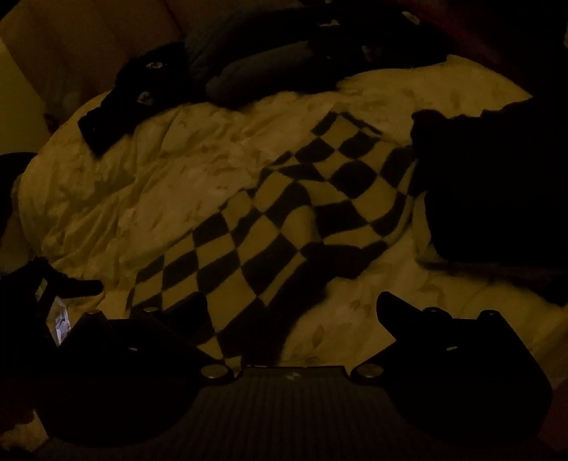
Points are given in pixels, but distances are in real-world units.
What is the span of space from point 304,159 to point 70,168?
0.613m

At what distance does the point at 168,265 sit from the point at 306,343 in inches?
8.88

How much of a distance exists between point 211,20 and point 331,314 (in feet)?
2.485

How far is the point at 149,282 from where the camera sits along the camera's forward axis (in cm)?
33.2

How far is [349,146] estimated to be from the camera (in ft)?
1.150

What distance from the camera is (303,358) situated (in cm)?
23.6

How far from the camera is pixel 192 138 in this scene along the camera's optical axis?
21.38 inches

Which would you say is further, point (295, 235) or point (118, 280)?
point (118, 280)

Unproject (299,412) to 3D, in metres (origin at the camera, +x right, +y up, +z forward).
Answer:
(0.002, -0.038, 0.045)

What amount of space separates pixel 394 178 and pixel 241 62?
453 millimetres

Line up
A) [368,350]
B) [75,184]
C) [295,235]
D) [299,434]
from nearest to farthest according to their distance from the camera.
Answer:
[299,434]
[368,350]
[295,235]
[75,184]

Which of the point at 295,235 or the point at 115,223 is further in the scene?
the point at 115,223

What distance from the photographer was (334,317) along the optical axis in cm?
24.1

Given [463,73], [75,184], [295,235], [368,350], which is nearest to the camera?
[368,350]

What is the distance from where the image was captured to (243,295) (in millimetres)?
273

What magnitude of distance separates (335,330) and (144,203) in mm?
459

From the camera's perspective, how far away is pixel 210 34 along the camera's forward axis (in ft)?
1.729

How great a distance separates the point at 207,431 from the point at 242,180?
16.09 inches

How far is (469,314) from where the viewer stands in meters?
0.195

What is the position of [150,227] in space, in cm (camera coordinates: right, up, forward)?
(-25.8, 0.5, 44.1)

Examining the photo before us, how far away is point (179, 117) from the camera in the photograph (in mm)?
572

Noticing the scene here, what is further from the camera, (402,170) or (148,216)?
(148,216)

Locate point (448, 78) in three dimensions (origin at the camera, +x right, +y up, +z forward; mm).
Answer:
(306, 292, 373)
